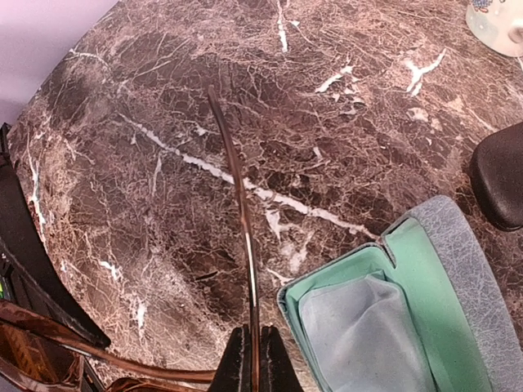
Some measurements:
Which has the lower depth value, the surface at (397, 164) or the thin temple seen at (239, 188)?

The surface at (397, 164), I think.

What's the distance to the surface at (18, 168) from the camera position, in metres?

Somewhere near 0.305 metres.

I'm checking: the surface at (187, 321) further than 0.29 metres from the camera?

No

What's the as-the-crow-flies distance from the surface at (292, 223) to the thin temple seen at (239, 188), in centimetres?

roughly 4.4 centimetres

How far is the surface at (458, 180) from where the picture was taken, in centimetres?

I'd say 15.3 centimetres.

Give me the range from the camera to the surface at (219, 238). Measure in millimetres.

It's 189 millimetres away.

